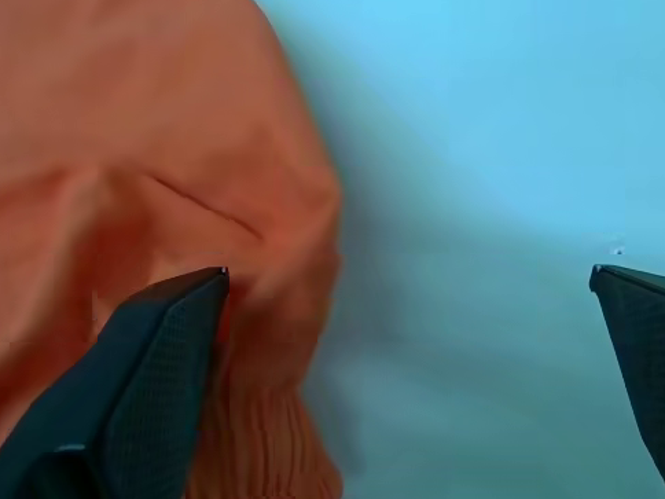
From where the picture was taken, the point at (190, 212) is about 115 mm away.
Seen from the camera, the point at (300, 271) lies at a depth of 101 mm.
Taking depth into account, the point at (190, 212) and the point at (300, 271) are 30 mm apart.
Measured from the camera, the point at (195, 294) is 84 mm away.
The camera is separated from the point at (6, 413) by 100 mm.
